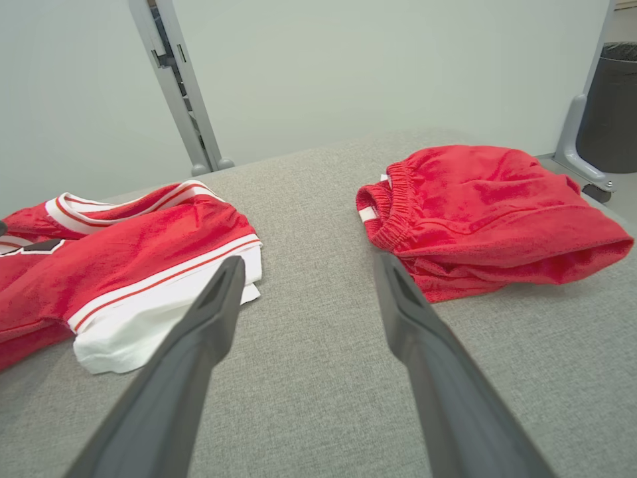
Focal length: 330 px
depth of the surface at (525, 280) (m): 0.24
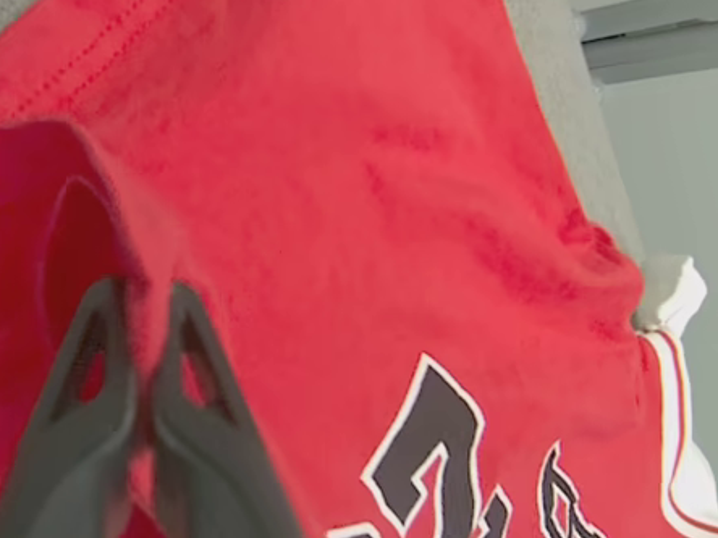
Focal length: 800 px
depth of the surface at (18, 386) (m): 0.12
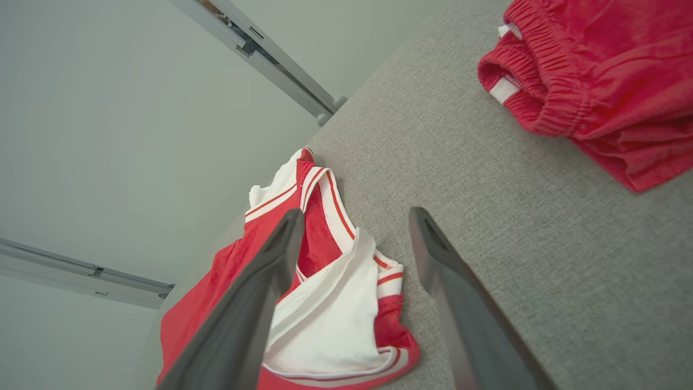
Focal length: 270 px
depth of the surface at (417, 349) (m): 0.16
